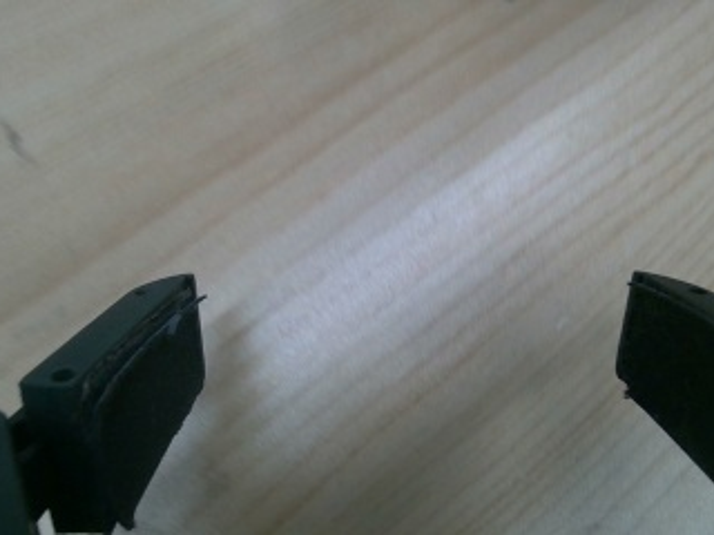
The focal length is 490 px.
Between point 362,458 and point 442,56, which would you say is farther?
point 442,56

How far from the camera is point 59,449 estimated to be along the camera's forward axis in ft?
0.198

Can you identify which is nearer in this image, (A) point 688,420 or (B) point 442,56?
(A) point 688,420

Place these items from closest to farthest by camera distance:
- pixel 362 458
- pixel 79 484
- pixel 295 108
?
pixel 79 484 → pixel 362 458 → pixel 295 108

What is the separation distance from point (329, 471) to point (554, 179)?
92 millimetres

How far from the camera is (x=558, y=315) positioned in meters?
0.117

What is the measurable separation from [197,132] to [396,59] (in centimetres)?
5.9

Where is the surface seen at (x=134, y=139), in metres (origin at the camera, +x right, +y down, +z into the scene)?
(-0.059, -0.034, 0.127)

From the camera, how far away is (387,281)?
11.8cm

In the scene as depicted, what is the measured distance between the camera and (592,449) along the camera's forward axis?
10.9cm

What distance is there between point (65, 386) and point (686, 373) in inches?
3.58

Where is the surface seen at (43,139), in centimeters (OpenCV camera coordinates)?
(-8.3, -3.4, 12.7)

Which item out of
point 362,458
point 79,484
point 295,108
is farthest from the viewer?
point 295,108

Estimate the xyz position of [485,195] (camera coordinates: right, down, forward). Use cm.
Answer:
(3.3, -1.9, 12.5)

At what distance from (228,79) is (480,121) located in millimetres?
70

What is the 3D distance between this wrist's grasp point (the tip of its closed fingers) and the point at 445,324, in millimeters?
13

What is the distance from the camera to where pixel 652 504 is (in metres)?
0.106

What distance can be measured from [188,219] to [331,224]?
3.6 cm

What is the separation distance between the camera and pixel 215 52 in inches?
5.33

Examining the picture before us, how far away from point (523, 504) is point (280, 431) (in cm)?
5.6

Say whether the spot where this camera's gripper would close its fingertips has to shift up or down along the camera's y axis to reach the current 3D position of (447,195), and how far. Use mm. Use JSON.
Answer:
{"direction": "up", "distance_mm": 26}

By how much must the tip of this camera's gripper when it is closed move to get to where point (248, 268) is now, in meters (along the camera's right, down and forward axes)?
(-0.036, -0.007, 0.005)

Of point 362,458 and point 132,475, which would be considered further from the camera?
point 362,458

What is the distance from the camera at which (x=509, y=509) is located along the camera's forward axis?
0.344 feet

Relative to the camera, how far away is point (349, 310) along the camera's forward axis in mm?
116

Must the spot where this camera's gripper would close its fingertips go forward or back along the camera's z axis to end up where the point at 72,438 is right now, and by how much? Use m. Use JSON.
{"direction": "back", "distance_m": 0.054}

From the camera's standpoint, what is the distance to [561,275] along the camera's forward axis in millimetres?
120
